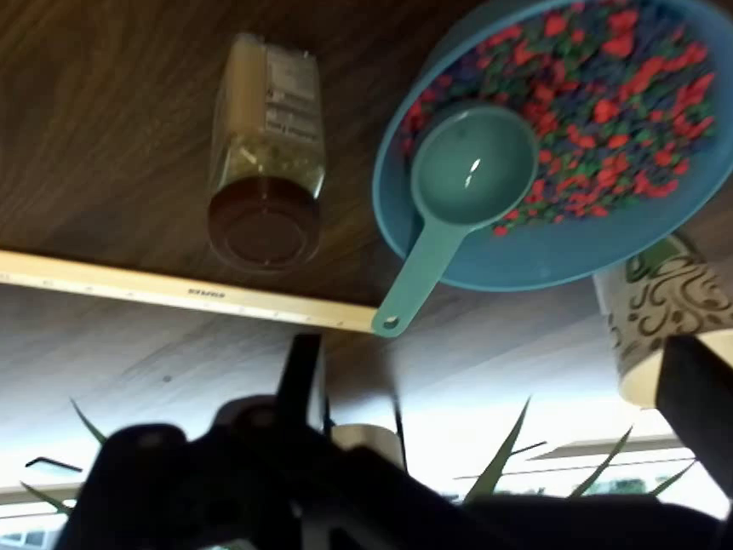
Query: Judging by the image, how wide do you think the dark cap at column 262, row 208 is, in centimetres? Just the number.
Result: 4.1
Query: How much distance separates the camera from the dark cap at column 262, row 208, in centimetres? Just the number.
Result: 22.2
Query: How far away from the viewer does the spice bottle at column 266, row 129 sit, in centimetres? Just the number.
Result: 23.4
